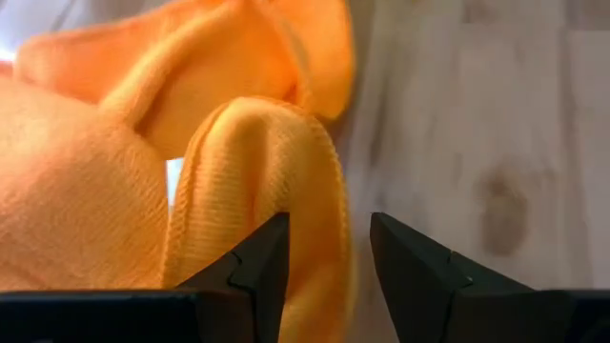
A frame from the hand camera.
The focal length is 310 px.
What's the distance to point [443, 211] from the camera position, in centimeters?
12.6 cm.
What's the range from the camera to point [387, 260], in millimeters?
90 mm.
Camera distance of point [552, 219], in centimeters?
12.1 cm.
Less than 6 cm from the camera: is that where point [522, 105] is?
No.
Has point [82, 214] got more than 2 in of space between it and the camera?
Yes.
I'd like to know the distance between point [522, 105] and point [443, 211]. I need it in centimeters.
6.4 cm.
